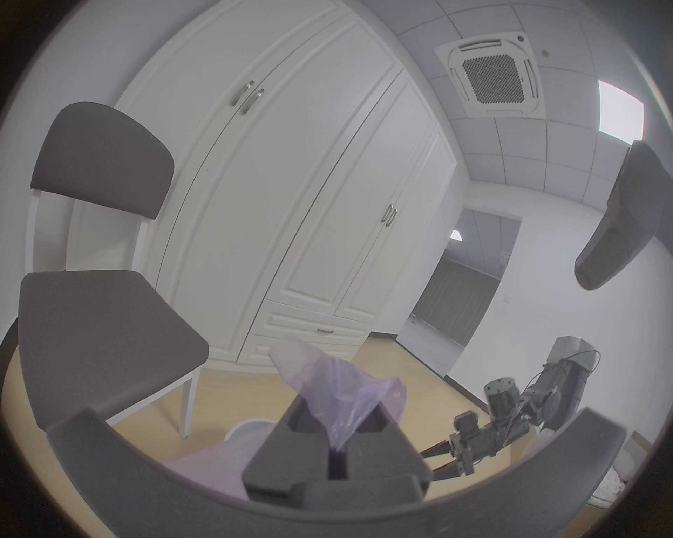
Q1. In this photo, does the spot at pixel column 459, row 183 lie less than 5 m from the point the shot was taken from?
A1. yes

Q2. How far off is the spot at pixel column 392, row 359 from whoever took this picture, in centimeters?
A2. 189.2 cm

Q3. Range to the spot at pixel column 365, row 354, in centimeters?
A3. 171.0 cm

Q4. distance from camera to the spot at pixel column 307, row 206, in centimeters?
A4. 66.5 cm

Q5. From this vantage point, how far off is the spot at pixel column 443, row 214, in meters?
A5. 2.235 m

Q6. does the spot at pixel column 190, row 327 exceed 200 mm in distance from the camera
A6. yes

